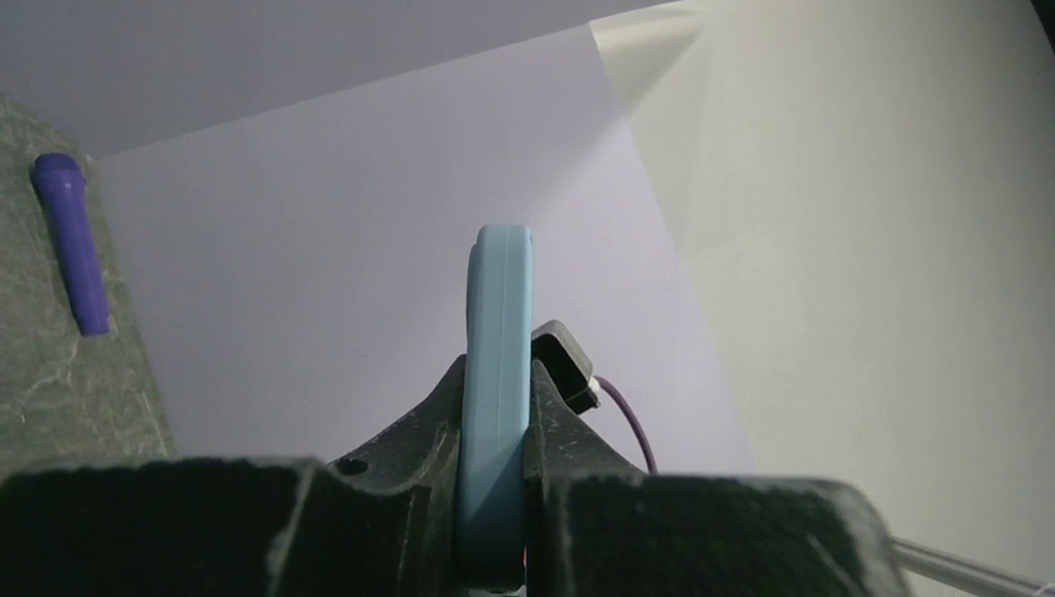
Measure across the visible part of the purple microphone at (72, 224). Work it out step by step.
Real size ≈ 23.3 cm
Edges: (50, 153), (105, 331)
Size in the image = √((105 - 50)² + (331 - 153)²) = 186 px
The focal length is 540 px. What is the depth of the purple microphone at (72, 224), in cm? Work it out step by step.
Depth = focal length · real size / size in the image = 540 · 23.3 / 186 = 67.6 cm
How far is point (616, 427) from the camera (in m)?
0.930
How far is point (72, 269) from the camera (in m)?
0.640
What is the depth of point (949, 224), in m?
1.179
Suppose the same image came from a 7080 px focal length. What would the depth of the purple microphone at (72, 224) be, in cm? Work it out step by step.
Depth = focal length · real size / size in the image = 7080 · 23.3 / 186 = 886.9 cm
